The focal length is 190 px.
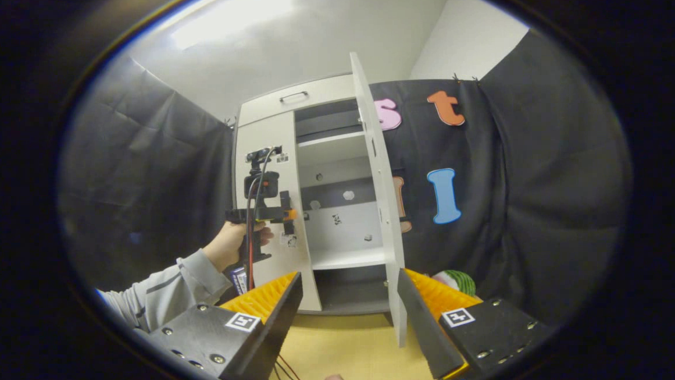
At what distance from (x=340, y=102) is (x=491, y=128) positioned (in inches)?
28.03

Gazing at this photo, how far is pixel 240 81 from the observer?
4.490 feet

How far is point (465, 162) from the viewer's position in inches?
26.29

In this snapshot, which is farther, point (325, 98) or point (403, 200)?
point (403, 200)

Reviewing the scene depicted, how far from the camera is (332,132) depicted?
688 millimetres

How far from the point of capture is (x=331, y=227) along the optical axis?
0.714 m

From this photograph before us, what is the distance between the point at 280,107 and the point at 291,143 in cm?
17.3

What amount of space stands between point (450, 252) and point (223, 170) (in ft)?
3.782

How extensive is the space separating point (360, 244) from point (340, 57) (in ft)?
5.815

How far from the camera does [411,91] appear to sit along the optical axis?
0.800m

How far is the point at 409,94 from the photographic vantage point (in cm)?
80.0

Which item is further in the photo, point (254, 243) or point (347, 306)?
point (347, 306)

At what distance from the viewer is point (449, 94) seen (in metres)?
0.711

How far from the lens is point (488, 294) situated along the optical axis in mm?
571

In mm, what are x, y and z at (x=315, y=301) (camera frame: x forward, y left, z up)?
(474, 71, -383)

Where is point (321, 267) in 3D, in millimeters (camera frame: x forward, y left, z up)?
(473, 46, -241)

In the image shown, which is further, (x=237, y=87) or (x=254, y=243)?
(x=237, y=87)
